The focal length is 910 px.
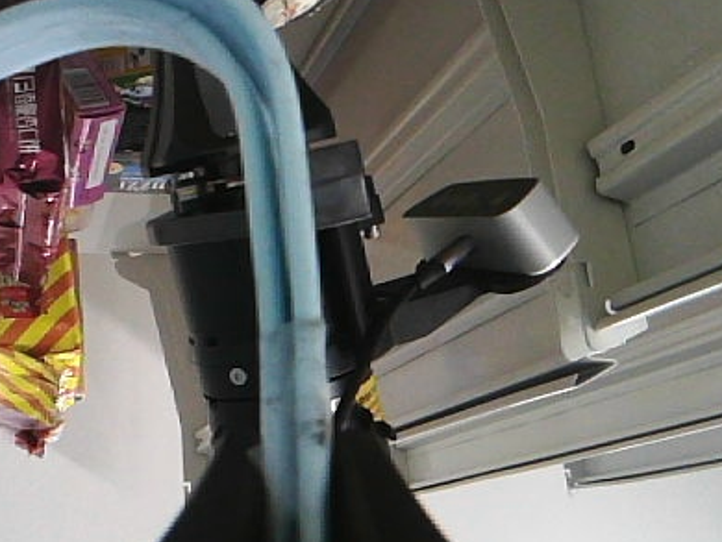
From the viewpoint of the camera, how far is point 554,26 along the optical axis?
1.498 feet

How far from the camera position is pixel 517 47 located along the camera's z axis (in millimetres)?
446

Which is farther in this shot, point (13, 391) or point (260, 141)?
point (13, 391)

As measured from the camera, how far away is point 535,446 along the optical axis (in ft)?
3.71

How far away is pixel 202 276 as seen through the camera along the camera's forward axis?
29.3 cm

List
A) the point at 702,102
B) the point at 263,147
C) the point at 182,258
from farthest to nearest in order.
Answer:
the point at 702,102 > the point at 182,258 > the point at 263,147

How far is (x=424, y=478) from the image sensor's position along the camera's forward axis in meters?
1.39

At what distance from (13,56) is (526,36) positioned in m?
0.35

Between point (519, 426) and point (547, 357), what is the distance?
70.3cm

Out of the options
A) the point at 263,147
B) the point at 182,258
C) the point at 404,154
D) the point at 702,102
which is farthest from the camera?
the point at 404,154

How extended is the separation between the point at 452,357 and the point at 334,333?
0.30m

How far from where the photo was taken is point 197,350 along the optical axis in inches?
12.95

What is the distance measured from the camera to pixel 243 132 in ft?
0.35

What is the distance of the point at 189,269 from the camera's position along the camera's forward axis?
29.9 cm

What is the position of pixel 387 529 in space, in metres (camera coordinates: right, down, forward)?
(0.003, 0.025, 0.089)

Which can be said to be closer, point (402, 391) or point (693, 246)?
point (693, 246)

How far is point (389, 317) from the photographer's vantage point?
30.2 cm

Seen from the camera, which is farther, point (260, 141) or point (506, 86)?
point (506, 86)

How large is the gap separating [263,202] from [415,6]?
59.1cm

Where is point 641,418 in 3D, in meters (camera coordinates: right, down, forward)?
(0.286, 0.152, 0.954)

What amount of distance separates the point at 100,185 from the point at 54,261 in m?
0.07

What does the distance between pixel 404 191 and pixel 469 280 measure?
14.05 inches

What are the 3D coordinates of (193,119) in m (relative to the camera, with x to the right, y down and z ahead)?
(-0.054, -0.049, 0.292)
